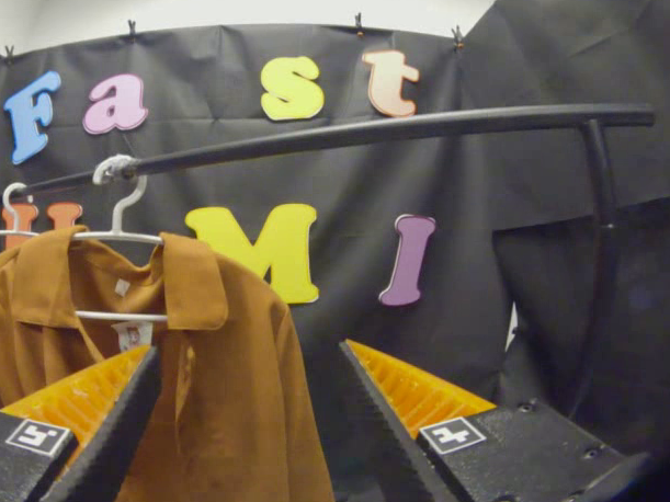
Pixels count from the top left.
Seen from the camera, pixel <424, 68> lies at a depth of 1104 mm.
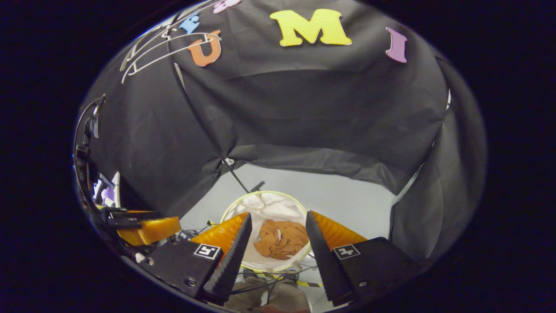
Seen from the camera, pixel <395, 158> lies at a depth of 823 mm.
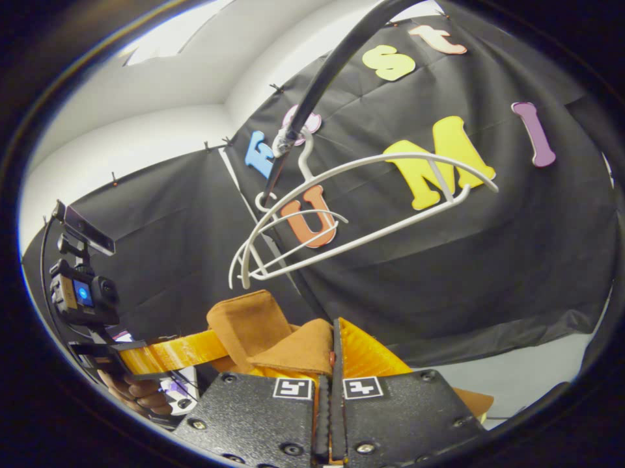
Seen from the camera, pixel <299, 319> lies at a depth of 1066 mm.
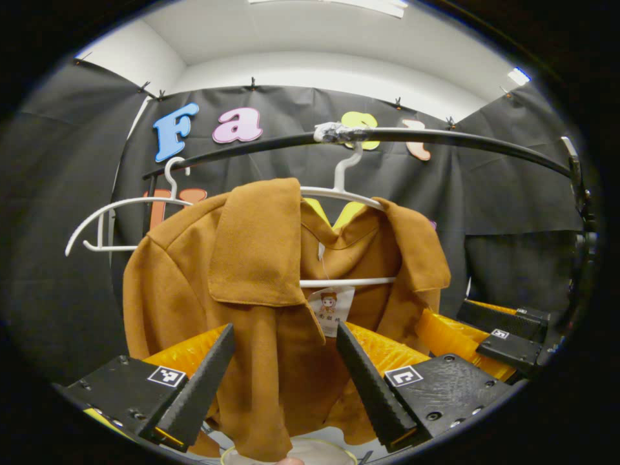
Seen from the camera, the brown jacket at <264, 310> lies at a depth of 138 mm.
